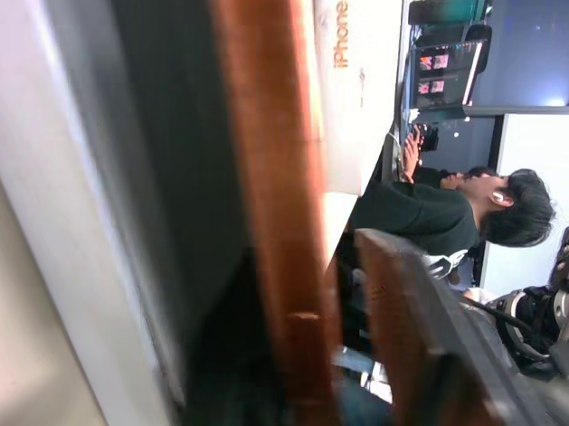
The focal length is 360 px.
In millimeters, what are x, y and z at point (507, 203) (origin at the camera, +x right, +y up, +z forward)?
(606, 25, 961)

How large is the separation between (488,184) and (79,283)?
3.633ft

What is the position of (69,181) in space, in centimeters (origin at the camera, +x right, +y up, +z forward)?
(-4.1, 0.6, 6.7)

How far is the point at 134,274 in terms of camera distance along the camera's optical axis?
0.245 feet

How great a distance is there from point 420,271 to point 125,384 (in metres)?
0.072

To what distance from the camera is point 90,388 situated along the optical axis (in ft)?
0.278

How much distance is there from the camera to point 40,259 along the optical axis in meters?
0.075

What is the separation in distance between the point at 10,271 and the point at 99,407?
0.040 metres

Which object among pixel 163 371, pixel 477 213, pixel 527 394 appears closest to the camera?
pixel 527 394

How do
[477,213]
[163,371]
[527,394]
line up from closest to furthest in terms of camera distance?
1. [527,394]
2. [163,371]
3. [477,213]

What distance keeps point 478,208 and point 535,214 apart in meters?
0.140

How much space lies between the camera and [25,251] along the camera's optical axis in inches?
3.01

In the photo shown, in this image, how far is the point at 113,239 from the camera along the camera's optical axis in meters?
0.069

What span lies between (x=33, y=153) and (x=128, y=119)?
2.1 cm

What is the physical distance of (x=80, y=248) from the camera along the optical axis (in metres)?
0.069

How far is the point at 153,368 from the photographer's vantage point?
78 mm

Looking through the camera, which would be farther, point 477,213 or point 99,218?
point 477,213

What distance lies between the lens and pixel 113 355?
7.9 centimetres

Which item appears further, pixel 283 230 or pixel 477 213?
pixel 477 213

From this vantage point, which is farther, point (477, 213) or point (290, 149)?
point (477, 213)

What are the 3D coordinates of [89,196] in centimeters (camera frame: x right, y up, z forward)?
(-3.6, 0.3, 6.5)

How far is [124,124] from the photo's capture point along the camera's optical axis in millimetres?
81
